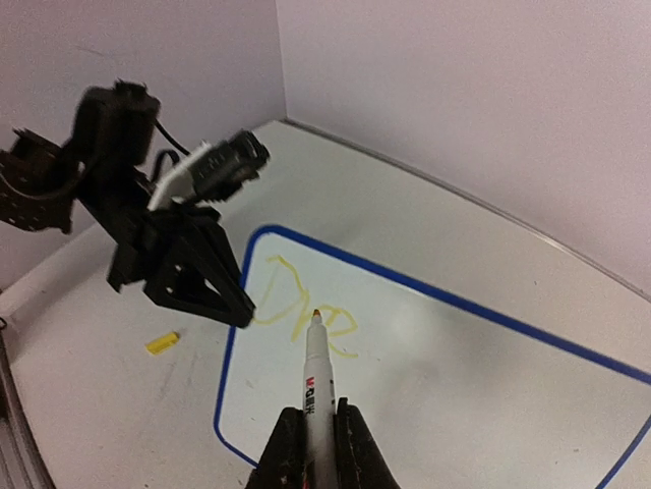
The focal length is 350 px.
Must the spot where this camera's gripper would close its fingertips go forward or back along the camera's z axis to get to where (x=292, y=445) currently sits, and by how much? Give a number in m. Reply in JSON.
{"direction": "back", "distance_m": 0.023}

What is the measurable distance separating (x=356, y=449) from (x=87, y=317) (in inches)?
18.94

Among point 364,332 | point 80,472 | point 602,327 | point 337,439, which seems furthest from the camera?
point 602,327

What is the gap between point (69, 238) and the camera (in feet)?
1.75

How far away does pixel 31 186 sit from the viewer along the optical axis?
21.0 centimetres

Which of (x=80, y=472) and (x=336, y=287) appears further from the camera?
(x=80, y=472)

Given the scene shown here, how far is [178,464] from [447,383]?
27.4 centimetres

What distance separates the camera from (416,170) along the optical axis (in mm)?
645

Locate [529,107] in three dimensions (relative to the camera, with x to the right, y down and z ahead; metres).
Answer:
(0.312, -0.204, 0.423)

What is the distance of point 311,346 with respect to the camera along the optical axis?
124 mm

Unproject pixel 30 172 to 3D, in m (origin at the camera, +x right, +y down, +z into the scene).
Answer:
(-0.229, -0.059, 0.211)

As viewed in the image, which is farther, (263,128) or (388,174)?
(263,128)

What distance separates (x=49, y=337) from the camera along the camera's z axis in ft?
1.27

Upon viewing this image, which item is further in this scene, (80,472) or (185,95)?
(185,95)

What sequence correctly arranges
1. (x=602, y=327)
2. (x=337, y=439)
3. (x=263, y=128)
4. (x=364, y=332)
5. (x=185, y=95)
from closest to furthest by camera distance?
(x=337, y=439) < (x=364, y=332) < (x=602, y=327) < (x=185, y=95) < (x=263, y=128)

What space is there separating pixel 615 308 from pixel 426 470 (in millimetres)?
405

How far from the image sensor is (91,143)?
22.4 cm

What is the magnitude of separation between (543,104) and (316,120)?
0.50 metres

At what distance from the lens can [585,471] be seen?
0.495ft

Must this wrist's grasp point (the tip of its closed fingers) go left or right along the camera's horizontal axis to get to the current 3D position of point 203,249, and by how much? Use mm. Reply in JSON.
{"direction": "left", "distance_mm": 83}

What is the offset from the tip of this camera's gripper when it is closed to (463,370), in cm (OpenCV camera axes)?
(8.4, 2.2, 9.2)

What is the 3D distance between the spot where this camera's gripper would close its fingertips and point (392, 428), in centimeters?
14.5

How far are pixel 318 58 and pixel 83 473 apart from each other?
0.79 m

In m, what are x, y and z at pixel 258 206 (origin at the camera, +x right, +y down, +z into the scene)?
(-0.095, -0.065, 0.566)

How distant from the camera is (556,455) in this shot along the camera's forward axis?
16.2cm

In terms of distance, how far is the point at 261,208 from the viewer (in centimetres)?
56.0

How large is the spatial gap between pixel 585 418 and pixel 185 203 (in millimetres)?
314
